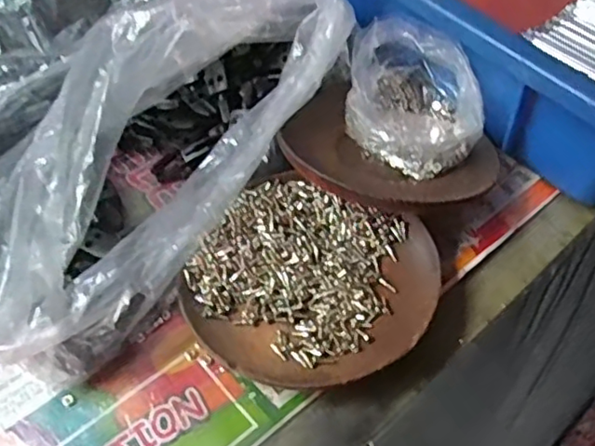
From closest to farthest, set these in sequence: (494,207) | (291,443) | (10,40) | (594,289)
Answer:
(291,443)
(594,289)
(494,207)
(10,40)

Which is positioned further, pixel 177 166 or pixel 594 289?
pixel 177 166

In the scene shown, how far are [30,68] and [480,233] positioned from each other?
0.261 metres

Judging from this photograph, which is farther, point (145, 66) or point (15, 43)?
point (15, 43)

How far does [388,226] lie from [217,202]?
0.271 ft

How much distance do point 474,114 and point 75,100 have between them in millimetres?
194

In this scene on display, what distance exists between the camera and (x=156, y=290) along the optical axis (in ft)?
0.890

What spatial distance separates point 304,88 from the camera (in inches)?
12.64

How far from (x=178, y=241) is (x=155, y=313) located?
39mm

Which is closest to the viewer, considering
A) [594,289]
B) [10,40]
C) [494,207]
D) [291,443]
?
[291,443]

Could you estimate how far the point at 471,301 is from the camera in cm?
29.0

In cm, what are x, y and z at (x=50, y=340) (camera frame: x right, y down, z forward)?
(-9.6, 4.6, 25.0)

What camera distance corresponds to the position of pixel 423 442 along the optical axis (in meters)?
0.239

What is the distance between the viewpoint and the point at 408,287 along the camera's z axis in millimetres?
279

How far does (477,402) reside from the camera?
0.250 m

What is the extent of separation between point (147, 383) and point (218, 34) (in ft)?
0.614

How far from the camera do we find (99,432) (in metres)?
0.258

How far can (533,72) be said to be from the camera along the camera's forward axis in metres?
0.278

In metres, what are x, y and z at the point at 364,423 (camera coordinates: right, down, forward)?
(0.027, 0.082, 0.253)

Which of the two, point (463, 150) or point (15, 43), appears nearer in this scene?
point (463, 150)

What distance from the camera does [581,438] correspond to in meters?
0.875

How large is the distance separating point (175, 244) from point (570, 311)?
0.586ft

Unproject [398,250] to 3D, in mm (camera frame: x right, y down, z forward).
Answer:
(48, 13, 295)
